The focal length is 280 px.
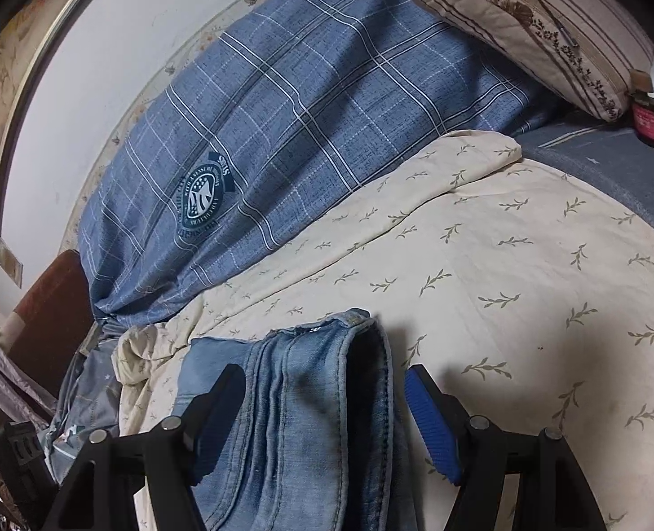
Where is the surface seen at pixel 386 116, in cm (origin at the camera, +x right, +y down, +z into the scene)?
(8.6, -21.7, 34.9)

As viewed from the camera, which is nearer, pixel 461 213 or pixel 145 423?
pixel 461 213

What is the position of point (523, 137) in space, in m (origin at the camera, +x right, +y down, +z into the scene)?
(0.276, -0.191, 0.288)

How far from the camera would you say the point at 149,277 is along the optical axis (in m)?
0.483

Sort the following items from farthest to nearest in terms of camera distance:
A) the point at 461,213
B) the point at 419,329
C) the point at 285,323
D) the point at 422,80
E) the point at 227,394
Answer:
1. the point at 422,80
2. the point at 285,323
3. the point at 461,213
4. the point at 419,329
5. the point at 227,394

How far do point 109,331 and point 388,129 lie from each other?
0.811 m

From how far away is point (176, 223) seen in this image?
19.14 inches

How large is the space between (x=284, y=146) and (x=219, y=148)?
14.3 cm

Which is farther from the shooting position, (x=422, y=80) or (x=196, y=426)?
(x=422, y=80)

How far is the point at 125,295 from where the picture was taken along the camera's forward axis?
510 millimetres

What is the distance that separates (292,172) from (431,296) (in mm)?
305

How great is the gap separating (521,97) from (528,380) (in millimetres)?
410

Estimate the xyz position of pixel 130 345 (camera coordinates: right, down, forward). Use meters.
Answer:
(-0.423, 0.160, 0.462)

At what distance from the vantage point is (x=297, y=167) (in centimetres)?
40.3

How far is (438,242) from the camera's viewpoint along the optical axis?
0.687 ft

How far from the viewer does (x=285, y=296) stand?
13.09 inches

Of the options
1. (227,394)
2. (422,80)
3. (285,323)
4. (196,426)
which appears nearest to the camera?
(196,426)

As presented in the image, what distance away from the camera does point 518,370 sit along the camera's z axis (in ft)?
0.371

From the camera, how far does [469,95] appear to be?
1.027 ft

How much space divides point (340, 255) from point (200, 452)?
0.867 ft

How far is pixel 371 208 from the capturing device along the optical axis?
1.053ft

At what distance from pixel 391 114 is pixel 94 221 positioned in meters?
0.741

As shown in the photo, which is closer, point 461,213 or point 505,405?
point 505,405
